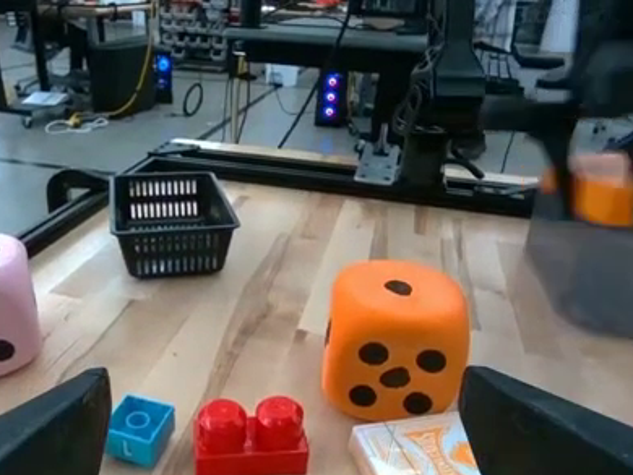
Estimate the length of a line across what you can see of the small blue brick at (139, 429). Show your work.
Actual size: about 3.8 cm
Endpoints: (130, 460), (150, 398)
Apparent size = sqrt((150 - 130)^2 + (460 - 398)^2) = 65 px
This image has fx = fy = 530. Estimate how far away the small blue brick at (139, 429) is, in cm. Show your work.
Depth = focal length * actual size / apparent size = 530 * 3.8 / 65 = 31.0 cm
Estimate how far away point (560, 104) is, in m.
0.41
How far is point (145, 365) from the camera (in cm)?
37.9
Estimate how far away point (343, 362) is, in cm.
31.4
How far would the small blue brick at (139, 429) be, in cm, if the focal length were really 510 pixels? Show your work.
Depth = focal length * actual size / apparent size = 510 * 3.8 / 65 = 29.8 cm
